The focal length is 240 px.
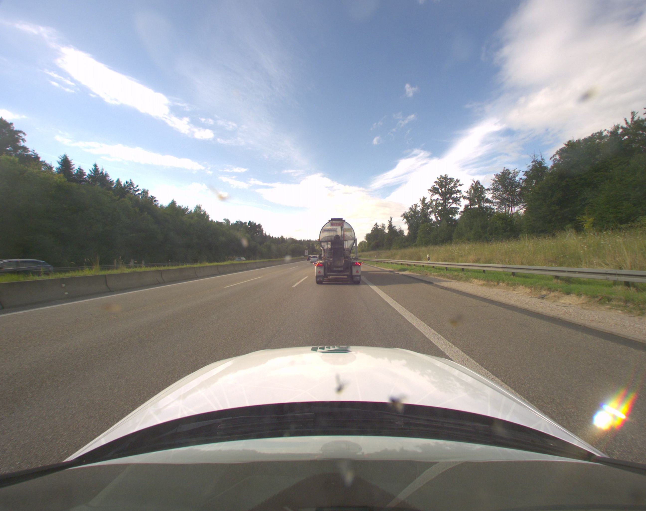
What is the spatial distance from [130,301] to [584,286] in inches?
589

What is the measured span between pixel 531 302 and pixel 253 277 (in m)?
15.3

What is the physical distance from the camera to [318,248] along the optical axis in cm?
1308

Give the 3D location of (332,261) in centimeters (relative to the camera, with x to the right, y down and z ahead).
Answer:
(25, 39, 1244)

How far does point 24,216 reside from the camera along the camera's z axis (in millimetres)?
25737

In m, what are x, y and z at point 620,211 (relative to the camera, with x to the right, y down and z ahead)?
(33.51, -4.83, 27.67)

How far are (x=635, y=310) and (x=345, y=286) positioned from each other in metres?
8.99

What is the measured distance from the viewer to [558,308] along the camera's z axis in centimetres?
636

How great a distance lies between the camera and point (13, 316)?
6533 millimetres

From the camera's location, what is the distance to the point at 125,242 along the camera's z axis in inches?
1479

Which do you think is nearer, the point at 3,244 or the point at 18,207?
the point at 18,207

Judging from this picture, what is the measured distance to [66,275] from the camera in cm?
980

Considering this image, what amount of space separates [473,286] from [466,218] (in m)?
72.2

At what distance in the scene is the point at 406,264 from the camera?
2488 centimetres

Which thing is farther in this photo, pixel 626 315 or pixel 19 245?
pixel 19 245

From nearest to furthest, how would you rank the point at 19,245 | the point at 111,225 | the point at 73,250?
the point at 19,245 → the point at 73,250 → the point at 111,225

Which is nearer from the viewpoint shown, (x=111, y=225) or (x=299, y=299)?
(x=299, y=299)

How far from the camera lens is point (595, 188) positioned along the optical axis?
37.0 meters

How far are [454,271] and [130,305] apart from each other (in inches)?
640

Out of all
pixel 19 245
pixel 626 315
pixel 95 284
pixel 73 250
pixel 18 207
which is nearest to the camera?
pixel 626 315

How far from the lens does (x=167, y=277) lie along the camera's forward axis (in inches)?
596

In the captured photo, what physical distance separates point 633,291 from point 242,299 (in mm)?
11646

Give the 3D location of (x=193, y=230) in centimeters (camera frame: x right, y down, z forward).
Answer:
(-3072, -535, 5540)
